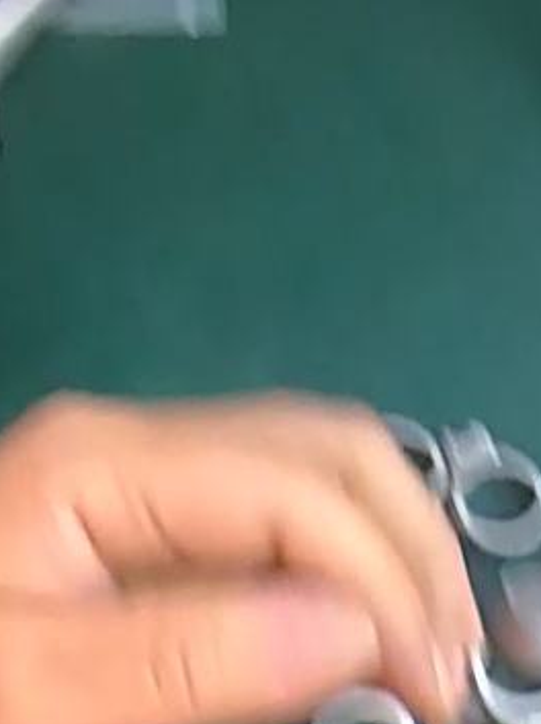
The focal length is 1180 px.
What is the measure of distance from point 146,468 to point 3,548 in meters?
0.025

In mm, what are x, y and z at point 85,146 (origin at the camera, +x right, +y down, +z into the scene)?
(-56, -65, 370)

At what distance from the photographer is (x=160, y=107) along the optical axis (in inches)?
14.82

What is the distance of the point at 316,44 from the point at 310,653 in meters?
0.254

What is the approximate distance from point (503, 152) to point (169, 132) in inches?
4.13

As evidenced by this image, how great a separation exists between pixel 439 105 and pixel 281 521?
8.95 inches

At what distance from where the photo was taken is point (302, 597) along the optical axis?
178 millimetres

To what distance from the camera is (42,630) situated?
18.1cm

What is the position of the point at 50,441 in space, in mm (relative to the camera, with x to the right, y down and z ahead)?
(-35, 13, 191)

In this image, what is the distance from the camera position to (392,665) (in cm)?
17.7

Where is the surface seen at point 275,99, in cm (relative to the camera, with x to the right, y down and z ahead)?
(0.2, -8.2, 37.6)

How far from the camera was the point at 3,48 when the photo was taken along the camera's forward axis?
0.370 metres

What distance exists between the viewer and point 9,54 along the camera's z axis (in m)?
0.372

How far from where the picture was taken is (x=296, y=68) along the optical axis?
37.9cm

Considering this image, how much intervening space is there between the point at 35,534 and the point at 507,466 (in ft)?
0.497

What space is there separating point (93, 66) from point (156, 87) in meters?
0.022

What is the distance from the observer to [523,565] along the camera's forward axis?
28.4 cm

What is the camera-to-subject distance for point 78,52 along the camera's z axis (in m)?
0.386
